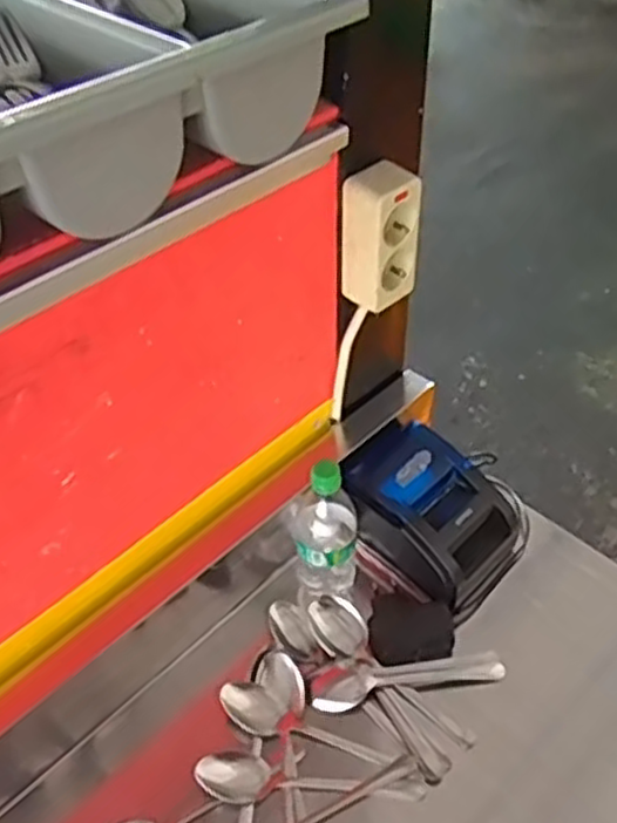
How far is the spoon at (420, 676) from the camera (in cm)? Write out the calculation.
Edges: (311, 693), (497, 655)
True span across the line of sight ≈ 16.9 cm
Span in pixels = √((497 - 311)² + (693 - 655)²) = 190 px
Focal length ≈ 820 px
Depth = focal length × true span / span in pixels = 820 × 16.9 / 190 = 72.9 cm
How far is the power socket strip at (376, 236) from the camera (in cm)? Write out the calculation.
Edges: (384, 159), (375, 314)
True span across the line of sight ≈ 12.9 cm
Span in pixels = √((384 - 375)² + (314 - 159)²) = 155 px
Depth = focal length × true span / span in pixels = 820 × 12.9 / 155 = 68.2 cm
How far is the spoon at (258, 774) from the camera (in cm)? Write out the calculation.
Edges: (194, 774), (411, 774)
True span across the line of sight ≈ 17.2 cm
Span in pixels = 411 - 194 = 217 px
Depth = focal length × true span / span in pixels = 820 × 17.2 / 217 = 65.0 cm
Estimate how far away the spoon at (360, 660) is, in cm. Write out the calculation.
Edges: (431, 602), (430, 783)
True span across the line of sight ≈ 15.9 cm
Span in pixels = √((431 - 430)² + (783 - 602)²) = 181 px
Depth = focal length × true span / span in pixels = 820 × 15.9 / 181 = 72.0 cm
